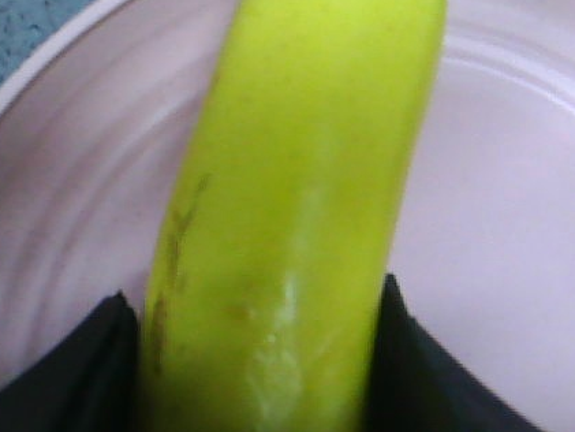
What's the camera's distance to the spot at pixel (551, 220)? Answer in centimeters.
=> 15.5 centimeters
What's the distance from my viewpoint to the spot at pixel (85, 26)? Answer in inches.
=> 4.9 inches
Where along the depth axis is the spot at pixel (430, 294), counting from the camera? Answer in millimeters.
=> 149 millimeters
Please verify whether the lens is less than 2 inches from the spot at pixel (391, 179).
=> No
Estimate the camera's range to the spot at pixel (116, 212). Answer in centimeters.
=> 14.0 centimeters
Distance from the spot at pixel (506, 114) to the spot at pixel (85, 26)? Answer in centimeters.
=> 9.4 centimeters
